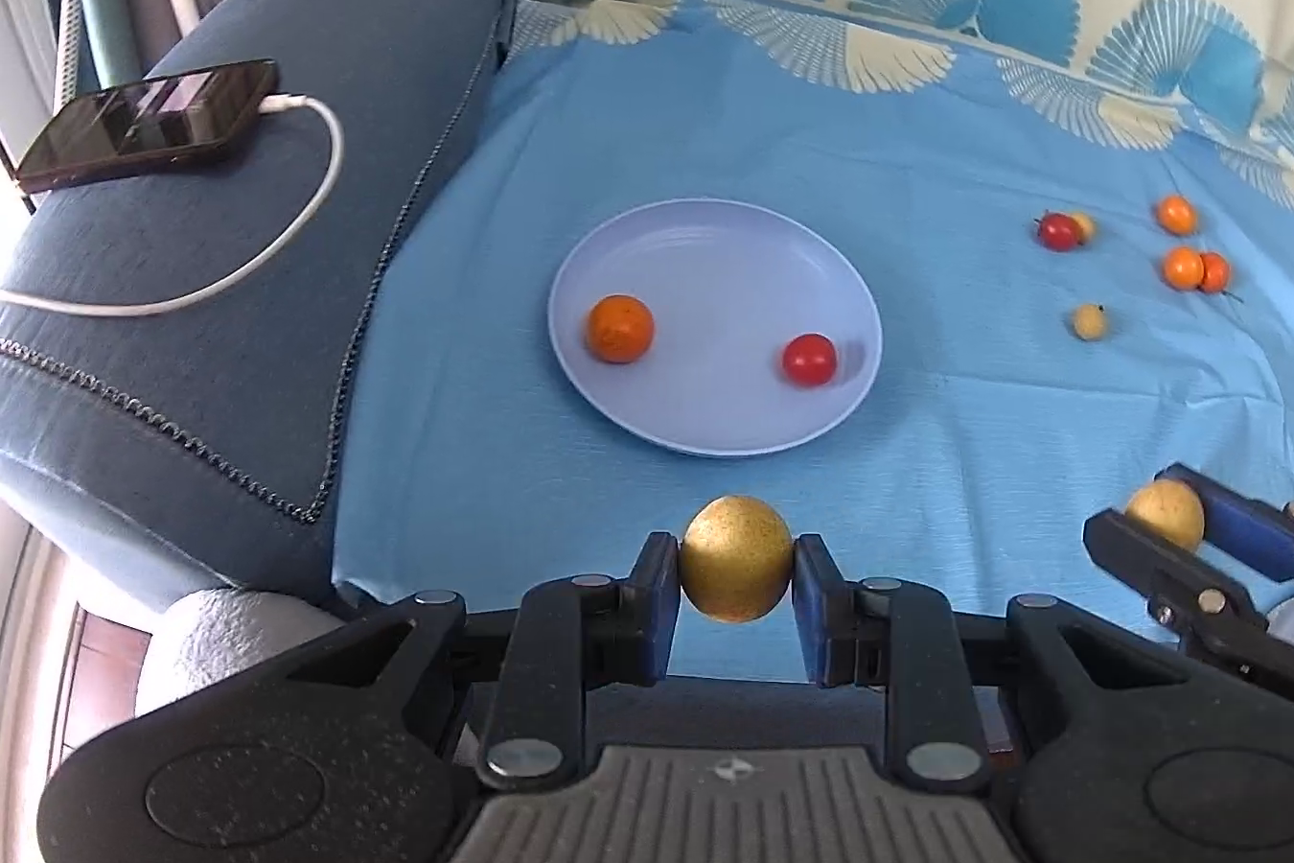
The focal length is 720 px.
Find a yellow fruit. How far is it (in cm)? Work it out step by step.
Pixel: (735, 559)
Endpoints: (737, 496), (737, 623)
Size in the image = 623 − 496 = 127 px
Real size ≈ 2.5 cm
Depth = focal length × real size / size in the image = 720 × 2.5 / 127 = 14.2 cm
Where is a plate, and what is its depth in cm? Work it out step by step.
Pixel: (662, 237)
Endpoints: (548, 328), (881, 328)
Size in the image = 881 − 548 = 333 px
Real size ≈ 19.1 cm
Depth = focal length × real size / size in the image = 720 × 19.1 / 333 = 41.3 cm
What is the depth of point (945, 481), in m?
0.383
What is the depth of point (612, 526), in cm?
34.0
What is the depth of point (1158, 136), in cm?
65.1
